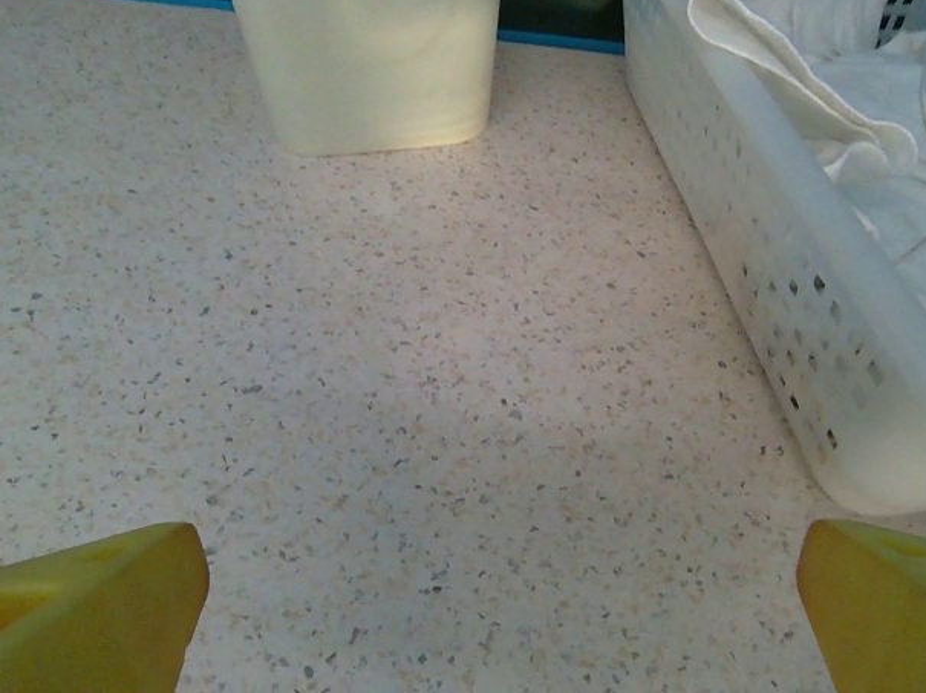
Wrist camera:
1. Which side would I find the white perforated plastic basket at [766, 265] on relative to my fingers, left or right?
The white perforated plastic basket at [766, 265]? right.
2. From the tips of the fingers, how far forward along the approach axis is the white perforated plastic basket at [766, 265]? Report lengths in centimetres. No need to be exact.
13 centimetres forward.
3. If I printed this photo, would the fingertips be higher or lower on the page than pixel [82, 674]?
The fingertips are higher in the photo.
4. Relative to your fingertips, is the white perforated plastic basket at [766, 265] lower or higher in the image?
The white perforated plastic basket at [766, 265] is higher in the image.
